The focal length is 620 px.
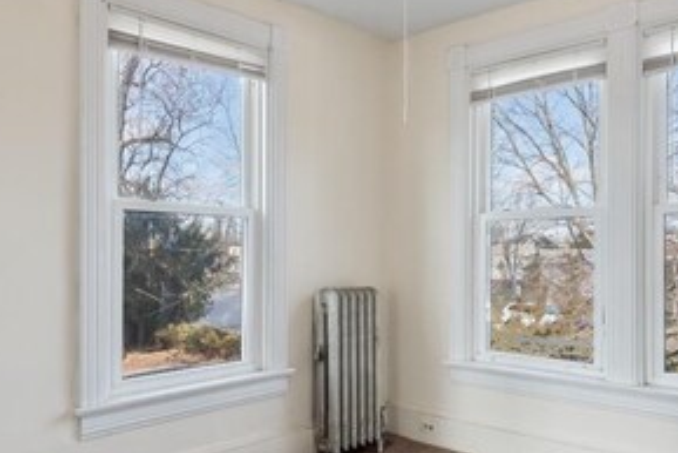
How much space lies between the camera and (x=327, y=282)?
11.9ft

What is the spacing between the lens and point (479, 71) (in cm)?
350

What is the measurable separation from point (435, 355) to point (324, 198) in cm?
113

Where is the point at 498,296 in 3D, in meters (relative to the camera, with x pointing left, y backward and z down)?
(-0.93, -3.46, 0.40)

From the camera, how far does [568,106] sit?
3.17m

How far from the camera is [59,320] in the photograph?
2.65 m

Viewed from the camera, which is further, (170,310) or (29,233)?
(170,310)

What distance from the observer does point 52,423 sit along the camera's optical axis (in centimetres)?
261

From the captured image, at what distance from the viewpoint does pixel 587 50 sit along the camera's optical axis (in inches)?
120

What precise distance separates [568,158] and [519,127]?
359 millimetres

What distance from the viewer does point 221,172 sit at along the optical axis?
10.6 feet

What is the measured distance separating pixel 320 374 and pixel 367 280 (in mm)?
689

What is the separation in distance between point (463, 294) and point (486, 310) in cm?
17

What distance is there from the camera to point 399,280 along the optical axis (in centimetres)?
385

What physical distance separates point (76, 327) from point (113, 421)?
43cm

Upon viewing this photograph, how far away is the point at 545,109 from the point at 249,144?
159 cm

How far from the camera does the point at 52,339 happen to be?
8.61 ft

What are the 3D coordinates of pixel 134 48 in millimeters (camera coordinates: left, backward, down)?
(877, -2914, -787)

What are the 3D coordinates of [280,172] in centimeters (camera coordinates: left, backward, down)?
(28, -337, -28)
